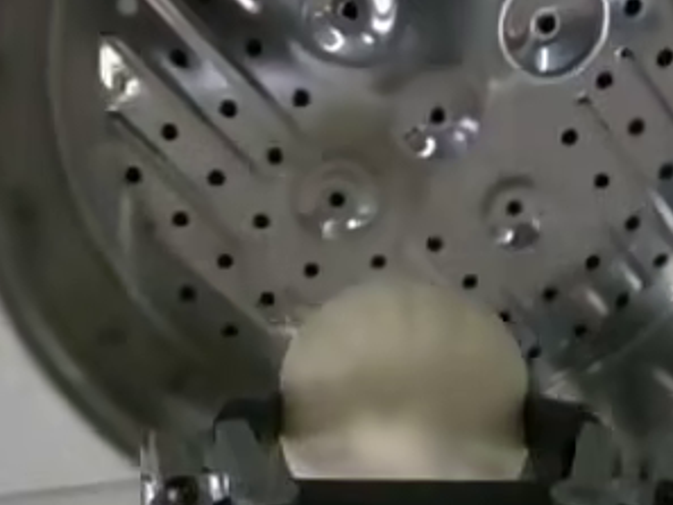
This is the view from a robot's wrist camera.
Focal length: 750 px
true distance the point at (311, 306) to the point at (205, 300): 44 millimeters
true distance the point at (413, 238) to the point at (46, 320): 139 millimeters
true distance the point at (82, 200) to the point at (137, 137): 32 millimeters
distance camera to the point at (263, 209): 294 millimeters
the point at (46, 320) depth: 238 millimeters
the point at (205, 300) depth (from camera): 311 millimeters
depth at the point at (82, 200): 284 millimeters
the point at (413, 238) z distance from camera: 300 millimeters
